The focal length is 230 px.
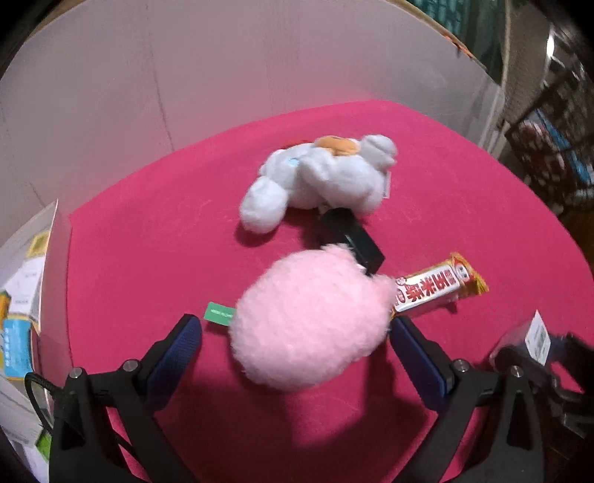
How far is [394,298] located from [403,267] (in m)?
0.057

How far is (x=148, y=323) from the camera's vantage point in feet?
0.385

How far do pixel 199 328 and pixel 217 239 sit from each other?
0.068 metres

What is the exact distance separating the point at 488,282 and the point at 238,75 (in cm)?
34.7

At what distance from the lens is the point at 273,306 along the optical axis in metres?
0.088

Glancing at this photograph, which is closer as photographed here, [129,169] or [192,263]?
[192,263]

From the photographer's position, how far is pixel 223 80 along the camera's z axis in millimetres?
213

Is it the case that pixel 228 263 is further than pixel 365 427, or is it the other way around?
pixel 228 263

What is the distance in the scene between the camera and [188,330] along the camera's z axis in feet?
0.319

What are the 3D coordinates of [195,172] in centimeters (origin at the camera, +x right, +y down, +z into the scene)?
(-10.1, -7.9, 20.7)

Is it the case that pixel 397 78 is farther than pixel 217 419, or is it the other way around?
pixel 397 78

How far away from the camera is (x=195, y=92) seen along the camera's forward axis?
0.204 m

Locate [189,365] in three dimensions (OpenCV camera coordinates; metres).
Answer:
(-0.058, 0.064, 0.106)

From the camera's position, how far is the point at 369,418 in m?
0.091

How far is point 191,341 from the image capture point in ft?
0.330

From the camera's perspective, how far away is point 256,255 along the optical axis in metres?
0.150

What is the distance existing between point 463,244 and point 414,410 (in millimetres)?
143

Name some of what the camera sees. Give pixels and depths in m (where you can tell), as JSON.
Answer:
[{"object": "yellow snack bar", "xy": [434, 288], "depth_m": 0.112}, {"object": "white plush toy", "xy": [319, 182], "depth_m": 0.133}, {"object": "white tray", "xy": [48, 268]}, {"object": "pink fluffy toy", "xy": [310, 320], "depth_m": 0.084}]
